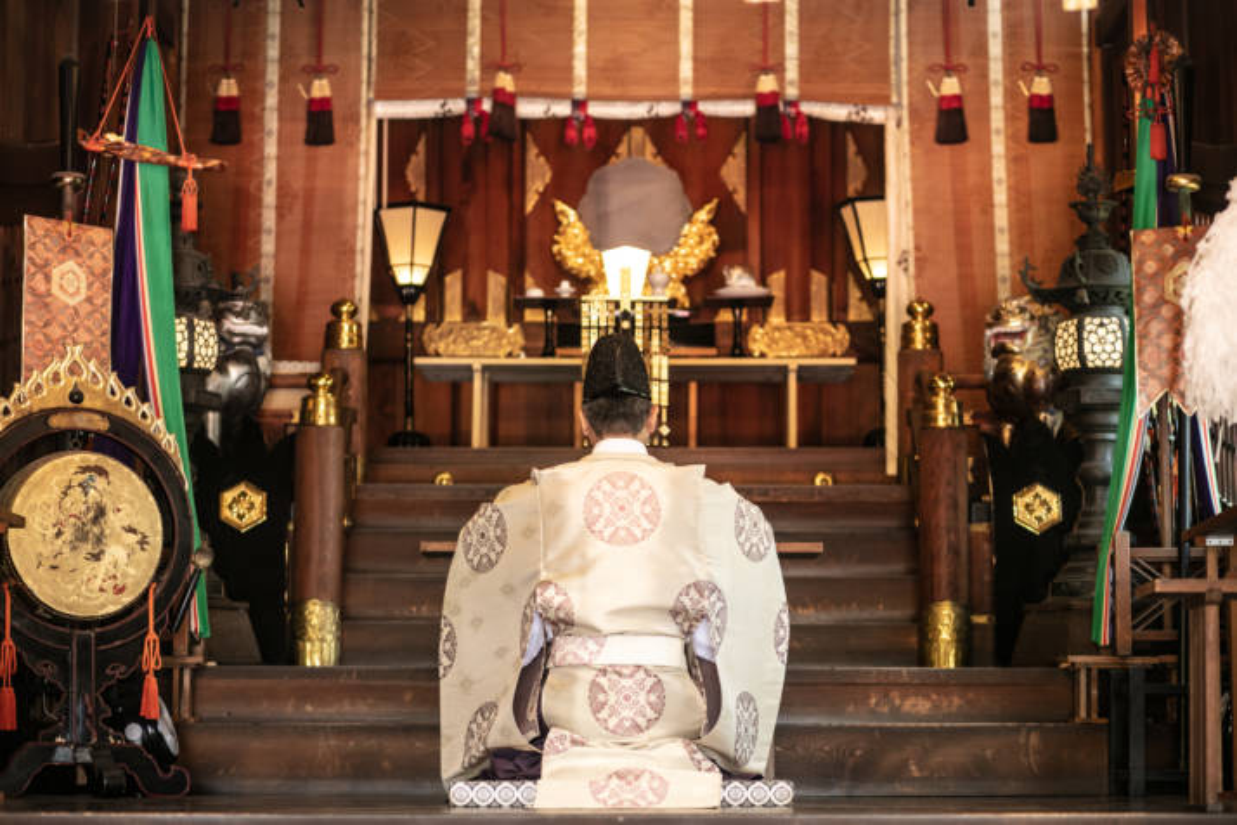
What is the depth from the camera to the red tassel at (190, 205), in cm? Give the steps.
Opposite edges: (189, 170), (189, 232)
True size across the line of sight: about 21.2 cm
Size in pixels = 232 - 170 = 62 px
Focal length: about 1820 px
Distance from the camera = focal length * true size / size in pixels = 1820 * 21.2 / 62 = 622.3 cm
